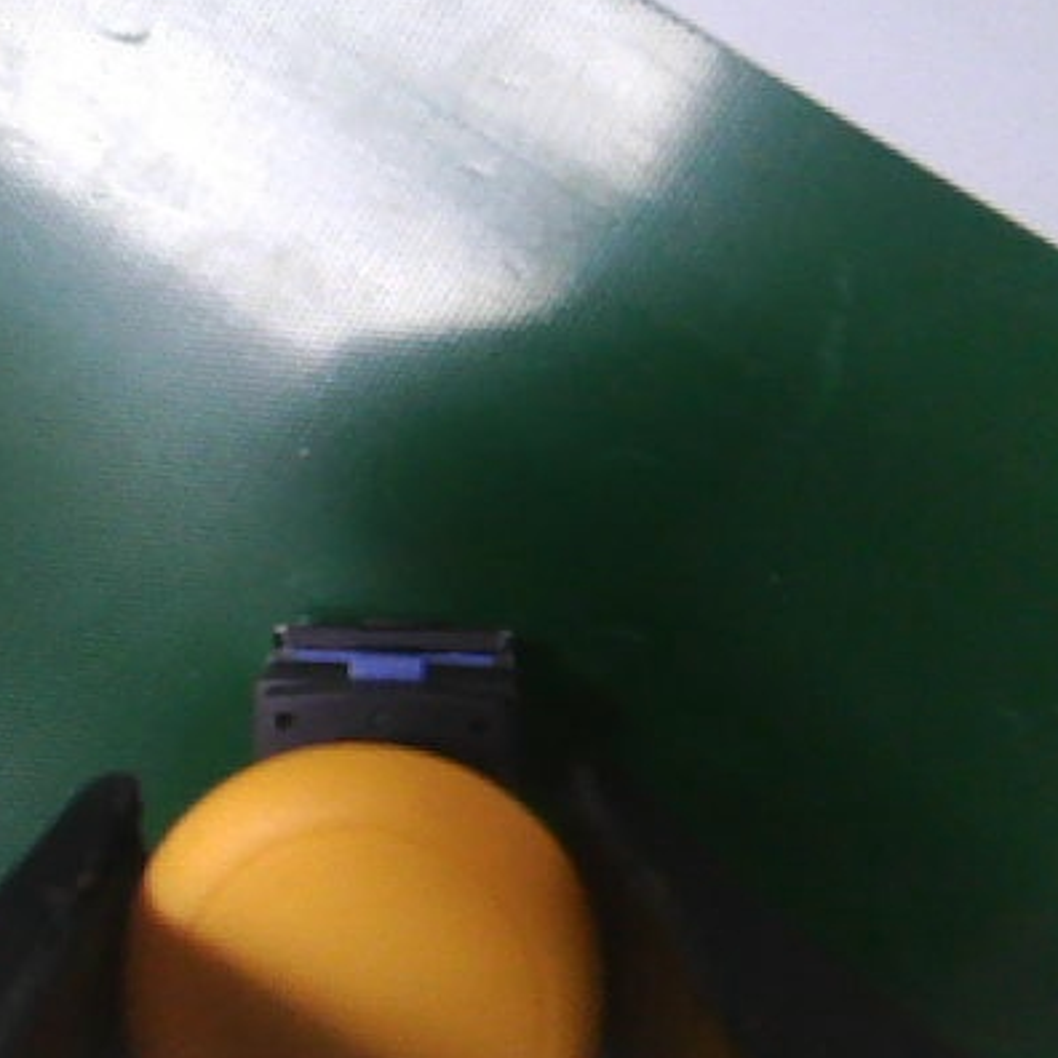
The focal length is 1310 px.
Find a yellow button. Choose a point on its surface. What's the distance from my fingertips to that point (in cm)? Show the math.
Where the fingertips would meet: at (381, 874), depth: about 11.7 cm
Yellow button: at (364, 952), depth: about 9.2 cm
Ahead = object depth - fingertip depth = 9.2 - 11.7 = -2.5 cm
Right of the fingertips: about -0.2 cm
Down from the fingertips: about -0.2 cm
Straight-line distance = sqrt(ahead^2 + right^2 + down^2) = sqrt((-2.5)^2 + (-0.2)^2 + (-0.2)^2) = 2.5 cm
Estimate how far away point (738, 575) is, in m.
0.167
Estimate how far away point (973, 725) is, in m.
0.166
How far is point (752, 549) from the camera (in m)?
0.167
